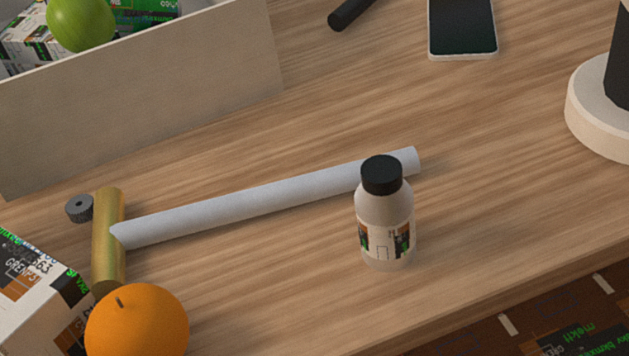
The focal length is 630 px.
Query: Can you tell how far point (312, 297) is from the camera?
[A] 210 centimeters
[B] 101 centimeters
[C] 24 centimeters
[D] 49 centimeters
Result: D
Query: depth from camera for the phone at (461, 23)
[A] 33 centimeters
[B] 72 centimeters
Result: B
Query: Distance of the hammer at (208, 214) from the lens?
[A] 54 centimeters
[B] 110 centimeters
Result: A
